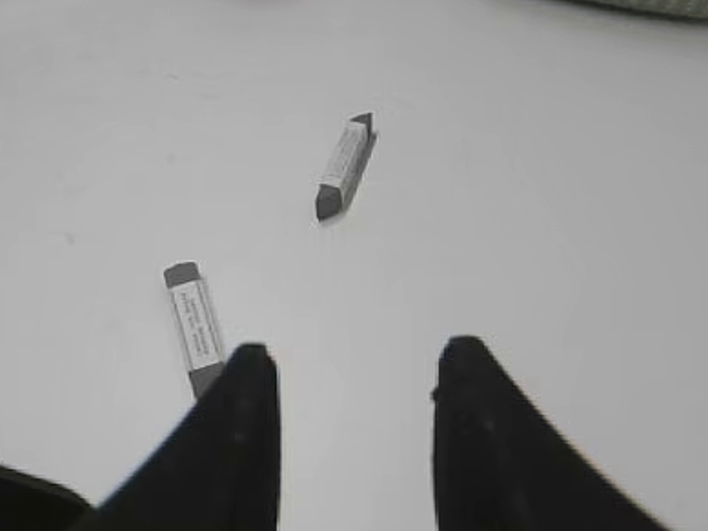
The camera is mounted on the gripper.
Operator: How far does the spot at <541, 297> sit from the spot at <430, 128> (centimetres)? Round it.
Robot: 11
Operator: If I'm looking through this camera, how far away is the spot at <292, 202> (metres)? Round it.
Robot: 0.42
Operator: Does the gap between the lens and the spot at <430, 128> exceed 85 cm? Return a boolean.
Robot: False
